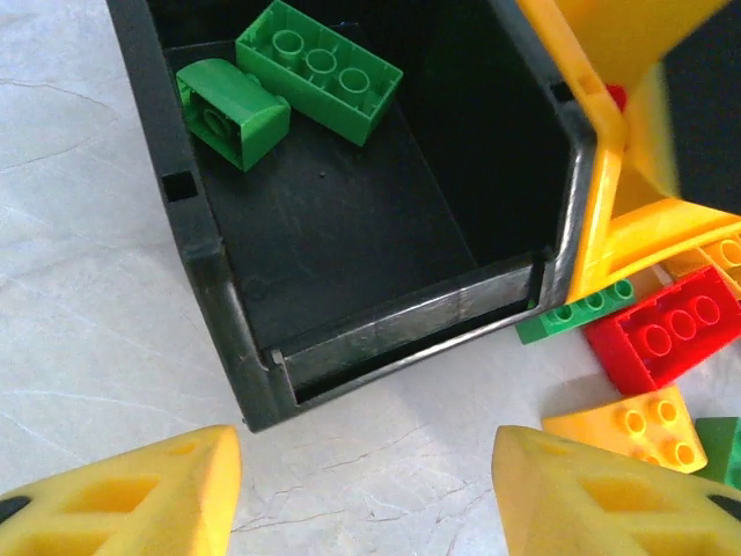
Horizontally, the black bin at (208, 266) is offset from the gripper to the left.
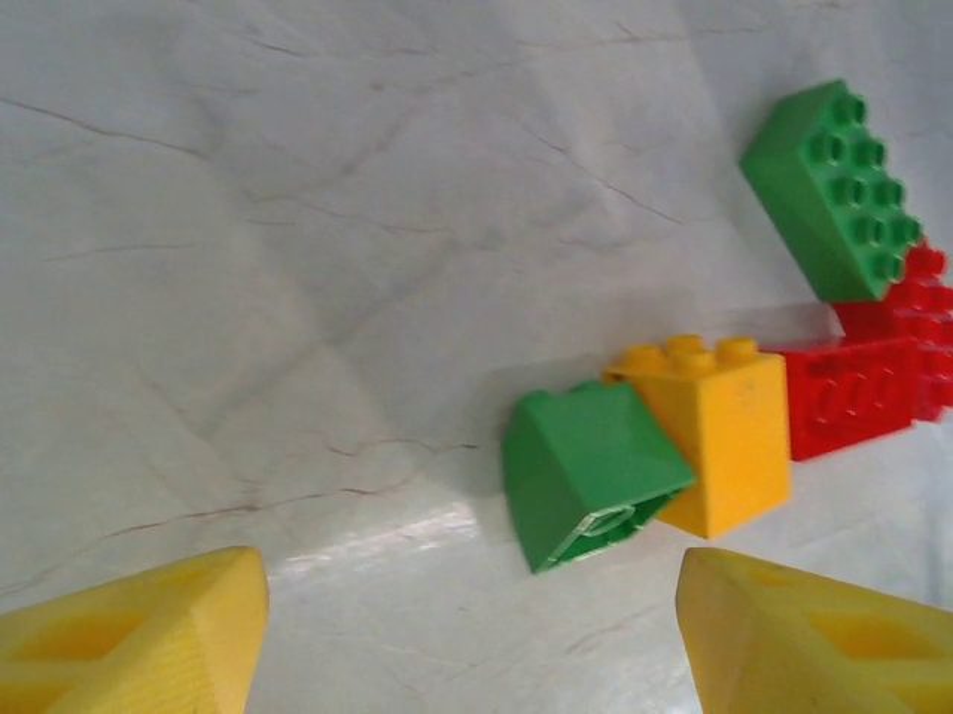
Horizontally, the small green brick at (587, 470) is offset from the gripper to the right.
